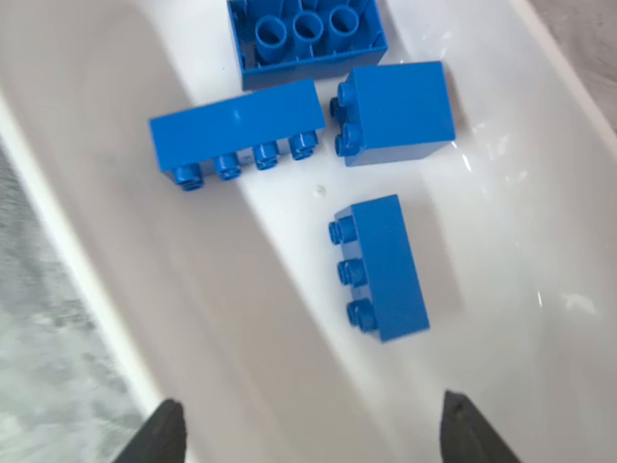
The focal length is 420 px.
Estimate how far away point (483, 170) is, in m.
0.193
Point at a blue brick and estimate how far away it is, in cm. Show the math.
Location: (225, 134)
Endpoints: (157, 158), (323, 115)
Size in the image = √((323 - 157)² + (158 - 115)²) = 171 px
Real size ≈ 6.3 cm
Distance = focal length × real size / size in the image = 420 × 6.3 / 171 = 15.5 cm
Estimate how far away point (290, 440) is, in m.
0.170
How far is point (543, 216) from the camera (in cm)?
17.6
